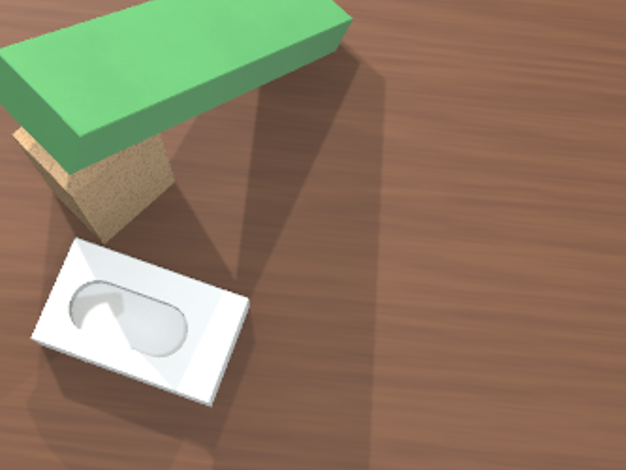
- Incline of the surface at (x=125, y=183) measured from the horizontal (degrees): 90
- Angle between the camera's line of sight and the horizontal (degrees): 72
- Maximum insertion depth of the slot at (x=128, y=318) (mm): 7
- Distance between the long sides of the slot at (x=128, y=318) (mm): 27
